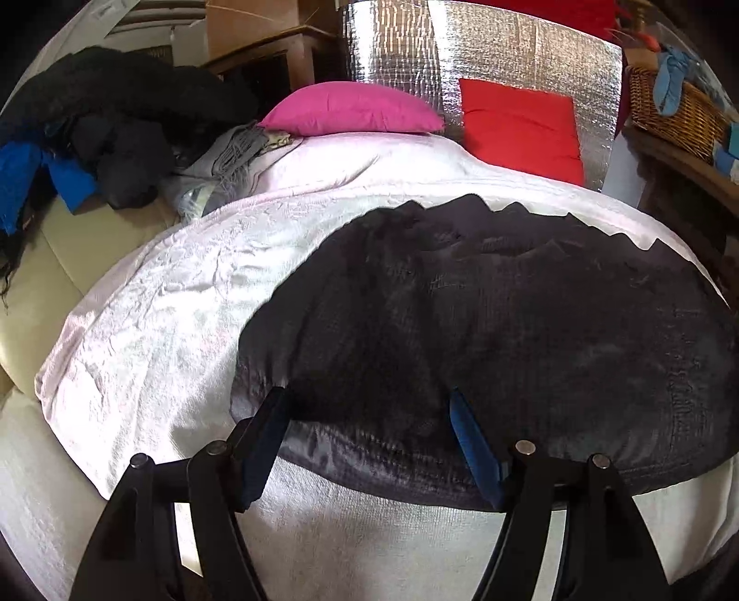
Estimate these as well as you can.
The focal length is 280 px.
Q: Has the point at <436, 422> got more than 30 cm of space between it and the camera?
A: no
Q: In this picture, how far from the camera is the point at <527, 125>? Answer in a sentence.
A: I'd estimate 59.6 cm.
Q: Give me the direct distance from the point at <304, 463> to the point at <436, 422>. Tell me briefly.
A: Straight line: 6.3 cm.
Q: The point at <367, 362> vs the point at <355, 132>, which is nearer the lens? Tell me briefly.
A: Should be the point at <367, 362>.
Q: Let me know the depth of the point at <304, 463>. Tell me briefly.
A: About 11.6 cm.
Q: How far from the camera would you say the point at <422, 189> is? Answer in a sentence.
A: It's roughly 45.3 cm from the lens.
Q: Does the point at <225, 481> fall at a range of less than 4 cm from the camera?
A: no
Q: Now find how far the point at <355, 132> is from the point at <367, 362>. Tell me briefly.
A: 58.4 cm or so.
